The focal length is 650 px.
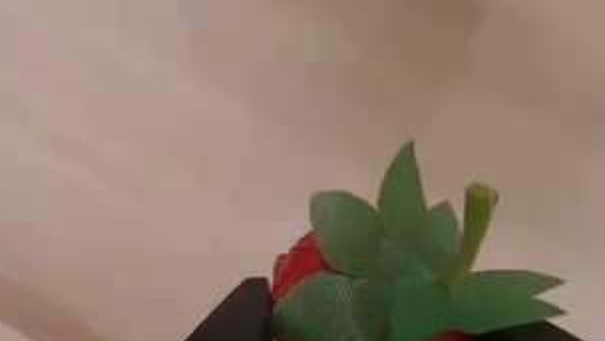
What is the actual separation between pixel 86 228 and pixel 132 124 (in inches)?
1.31

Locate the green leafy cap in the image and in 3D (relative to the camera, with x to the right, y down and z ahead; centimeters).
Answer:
(404, 288), at (1.4, 1.6, 8.7)

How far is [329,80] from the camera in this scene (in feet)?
0.504

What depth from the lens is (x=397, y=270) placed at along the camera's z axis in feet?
0.290

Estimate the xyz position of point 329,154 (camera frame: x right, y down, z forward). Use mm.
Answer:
(6, -4, 157)

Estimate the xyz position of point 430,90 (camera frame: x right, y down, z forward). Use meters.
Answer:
(0.029, -0.018, 0.149)

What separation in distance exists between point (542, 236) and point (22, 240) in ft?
0.457

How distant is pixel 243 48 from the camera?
0.157m

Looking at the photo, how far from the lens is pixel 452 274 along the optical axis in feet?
0.288

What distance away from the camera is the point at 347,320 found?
0.087 metres

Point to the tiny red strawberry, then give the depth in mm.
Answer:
(377, 336), 86 mm

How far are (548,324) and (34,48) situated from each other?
5.55 inches

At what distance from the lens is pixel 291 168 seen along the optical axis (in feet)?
0.525

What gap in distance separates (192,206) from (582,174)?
0.095 metres

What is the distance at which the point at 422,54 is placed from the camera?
14.7 centimetres

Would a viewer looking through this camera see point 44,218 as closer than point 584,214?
No

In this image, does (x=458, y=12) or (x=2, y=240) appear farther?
(x=2, y=240)

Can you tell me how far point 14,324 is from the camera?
19.0 centimetres
